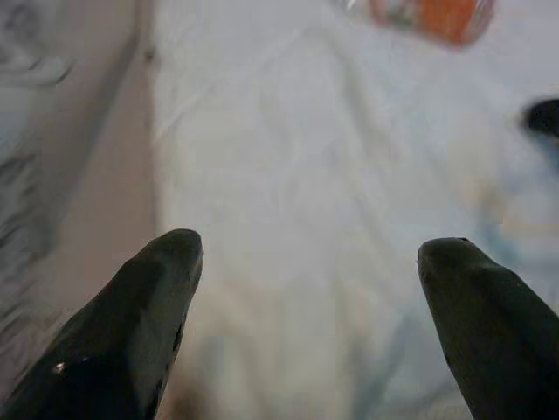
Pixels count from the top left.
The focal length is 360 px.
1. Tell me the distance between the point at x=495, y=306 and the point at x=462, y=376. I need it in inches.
0.8 in
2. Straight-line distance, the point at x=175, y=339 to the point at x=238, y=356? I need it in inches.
3.4 in
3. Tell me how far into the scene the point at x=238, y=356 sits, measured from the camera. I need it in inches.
6.4 in
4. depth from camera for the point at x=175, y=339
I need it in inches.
3.3 in
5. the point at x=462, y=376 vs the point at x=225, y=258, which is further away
the point at x=225, y=258
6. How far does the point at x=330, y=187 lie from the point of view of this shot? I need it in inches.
8.0 in
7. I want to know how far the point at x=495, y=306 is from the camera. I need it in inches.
2.7 in
